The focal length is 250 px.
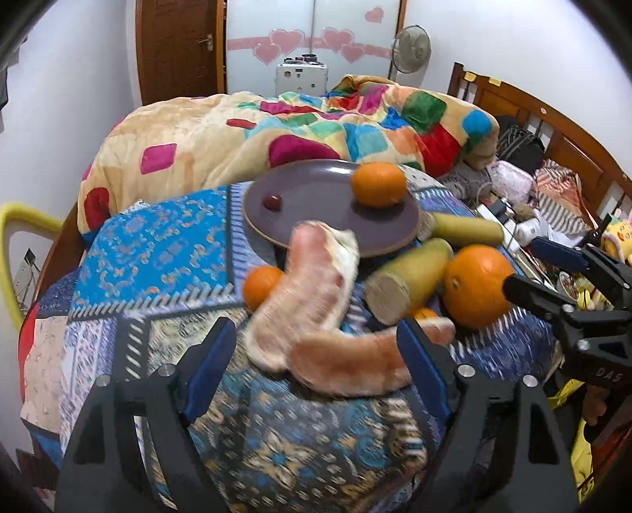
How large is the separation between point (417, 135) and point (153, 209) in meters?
0.662

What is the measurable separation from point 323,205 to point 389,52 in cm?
227.2

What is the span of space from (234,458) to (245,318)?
0.105m

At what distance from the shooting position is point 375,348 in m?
0.130

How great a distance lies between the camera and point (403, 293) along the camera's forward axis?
13.8 cm

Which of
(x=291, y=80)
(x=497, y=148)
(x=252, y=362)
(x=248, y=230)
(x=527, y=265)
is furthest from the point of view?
(x=291, y=80)

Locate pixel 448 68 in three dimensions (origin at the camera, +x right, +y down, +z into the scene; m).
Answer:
(0.947, -1.339, 1.167)

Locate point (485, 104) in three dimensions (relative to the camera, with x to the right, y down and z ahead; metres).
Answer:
(1.028, -0.925, 1.006)

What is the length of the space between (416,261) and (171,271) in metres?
0.215

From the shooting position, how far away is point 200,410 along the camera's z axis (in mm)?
63

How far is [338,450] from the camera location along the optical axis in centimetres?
11.2

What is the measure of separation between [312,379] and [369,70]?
234.9cm

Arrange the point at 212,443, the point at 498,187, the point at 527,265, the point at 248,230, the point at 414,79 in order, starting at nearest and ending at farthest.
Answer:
the point at 212,443 → the point at 248,230 → the point at 527,265 → the point at 498,187 → the point at 414,79

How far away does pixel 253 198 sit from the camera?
265mm

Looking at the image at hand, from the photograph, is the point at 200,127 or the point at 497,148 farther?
the point at 497,148

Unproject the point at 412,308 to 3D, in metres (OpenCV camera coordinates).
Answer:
(0.060, 0.032, 0.143)

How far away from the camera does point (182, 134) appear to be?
49.1 cm

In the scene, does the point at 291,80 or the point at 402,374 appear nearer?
the point at 402,374

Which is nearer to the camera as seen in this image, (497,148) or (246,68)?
(497,148)

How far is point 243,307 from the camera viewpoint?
186 millimetres

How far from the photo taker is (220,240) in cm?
23.9

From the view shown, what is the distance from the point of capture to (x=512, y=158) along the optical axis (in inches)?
29.27

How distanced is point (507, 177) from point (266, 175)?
93.0 centimetres
